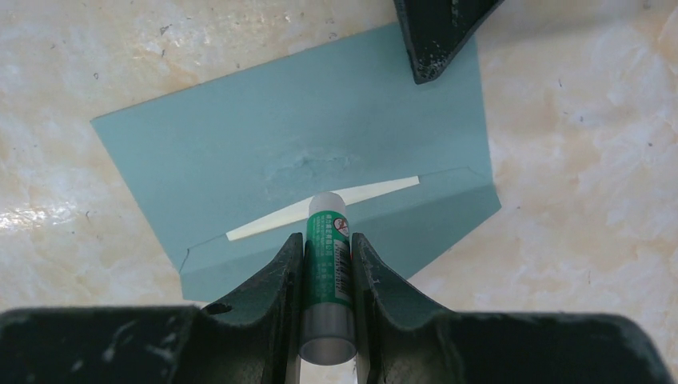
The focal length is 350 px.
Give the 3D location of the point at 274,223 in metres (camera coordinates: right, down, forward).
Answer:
(-0.042, 0.019, 0.227)

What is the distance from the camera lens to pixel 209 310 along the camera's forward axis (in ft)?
0.237

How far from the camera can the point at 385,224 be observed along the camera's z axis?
0.233 meters

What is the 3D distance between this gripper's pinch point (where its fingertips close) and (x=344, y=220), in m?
0.011

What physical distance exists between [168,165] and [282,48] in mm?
97

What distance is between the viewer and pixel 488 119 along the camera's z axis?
0.209 metres

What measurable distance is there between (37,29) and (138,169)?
0.083 m

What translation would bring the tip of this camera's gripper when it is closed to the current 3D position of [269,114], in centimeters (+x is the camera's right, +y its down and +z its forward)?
(-3.6, -6.6, 5.0)

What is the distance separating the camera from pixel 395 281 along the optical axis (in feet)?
0.311

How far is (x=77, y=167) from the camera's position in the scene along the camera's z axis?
20.5 cm

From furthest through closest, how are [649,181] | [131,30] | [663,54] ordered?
[649,181] → [663,54] → [131,30]

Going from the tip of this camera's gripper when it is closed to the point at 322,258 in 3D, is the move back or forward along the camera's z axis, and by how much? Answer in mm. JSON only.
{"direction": "back", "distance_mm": 20}

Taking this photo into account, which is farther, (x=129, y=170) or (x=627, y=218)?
(x=627, y=218)

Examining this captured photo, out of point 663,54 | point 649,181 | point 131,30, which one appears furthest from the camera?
point 649,181

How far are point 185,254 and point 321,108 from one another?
133 millimetres

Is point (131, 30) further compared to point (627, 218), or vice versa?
point (627, 218)

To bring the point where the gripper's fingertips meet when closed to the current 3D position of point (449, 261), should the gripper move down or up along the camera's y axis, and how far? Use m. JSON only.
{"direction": "down", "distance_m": 0.028}

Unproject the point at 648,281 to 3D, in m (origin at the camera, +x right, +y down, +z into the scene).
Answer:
(0.245, 0.069, 0.271)

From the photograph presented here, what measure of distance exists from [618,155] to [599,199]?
32mm

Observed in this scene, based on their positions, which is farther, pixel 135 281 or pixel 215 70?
pixel 135 281

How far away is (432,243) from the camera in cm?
24.2

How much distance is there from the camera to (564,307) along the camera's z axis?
27.6cm

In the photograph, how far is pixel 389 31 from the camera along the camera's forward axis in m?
0.186

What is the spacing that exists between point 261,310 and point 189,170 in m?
0.160

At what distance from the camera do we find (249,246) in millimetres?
233

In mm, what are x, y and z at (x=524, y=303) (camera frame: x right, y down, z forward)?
(146, 86, 271)
